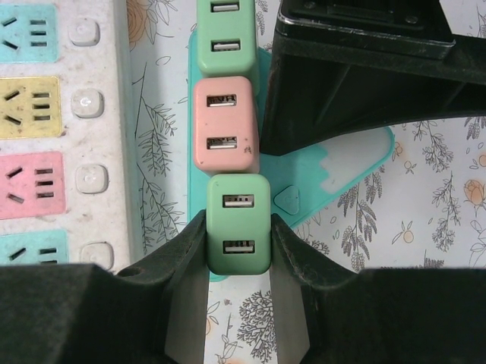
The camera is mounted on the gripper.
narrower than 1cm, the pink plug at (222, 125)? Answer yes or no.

no

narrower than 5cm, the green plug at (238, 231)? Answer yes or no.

yes

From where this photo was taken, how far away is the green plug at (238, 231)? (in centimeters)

11.7cm, roughly.

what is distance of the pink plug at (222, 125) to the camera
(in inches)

Approximately 4.7in.

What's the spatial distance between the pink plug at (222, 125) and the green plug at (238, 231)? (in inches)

The distance is about 1.7in.

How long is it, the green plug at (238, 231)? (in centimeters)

Roughly 4.0cm at its longest.

